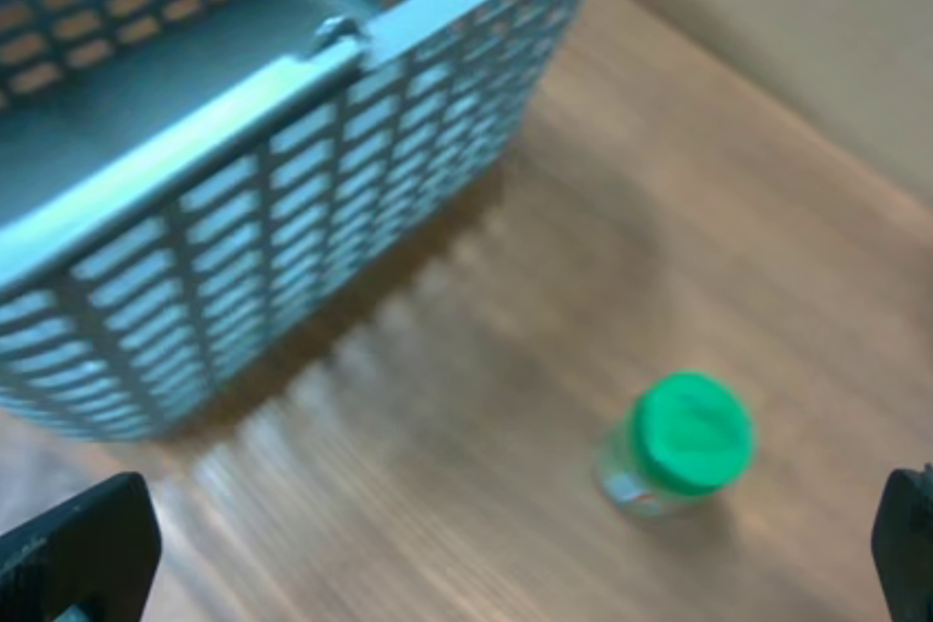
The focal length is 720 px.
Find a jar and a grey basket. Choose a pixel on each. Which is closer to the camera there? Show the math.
Jar: pixel (677, 452), depth ≈ 38.8 cm
Grey basket: pixel (175, 67), depth ≈ 51.8 cm
Comparison: 38.8 < 51.8
Closer to the camera: jar
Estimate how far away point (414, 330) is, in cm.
47.9
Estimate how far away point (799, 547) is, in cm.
46.4
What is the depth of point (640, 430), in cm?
39.6
